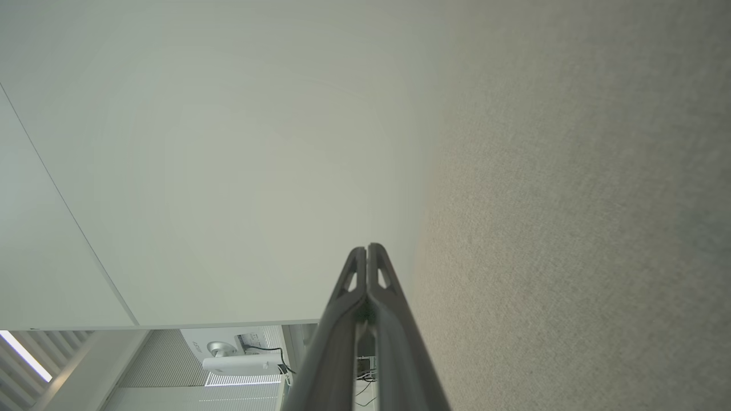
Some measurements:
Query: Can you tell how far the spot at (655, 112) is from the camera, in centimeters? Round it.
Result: About 11 cm.
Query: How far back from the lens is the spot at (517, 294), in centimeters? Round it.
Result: Maybe 20 cm.
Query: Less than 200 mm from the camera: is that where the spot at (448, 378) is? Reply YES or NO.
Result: NO
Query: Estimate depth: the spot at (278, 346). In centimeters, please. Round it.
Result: About 128 cm.
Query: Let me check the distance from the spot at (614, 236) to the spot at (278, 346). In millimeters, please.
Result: Estimated: 1370 mm.
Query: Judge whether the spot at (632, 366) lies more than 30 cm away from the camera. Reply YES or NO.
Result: NO
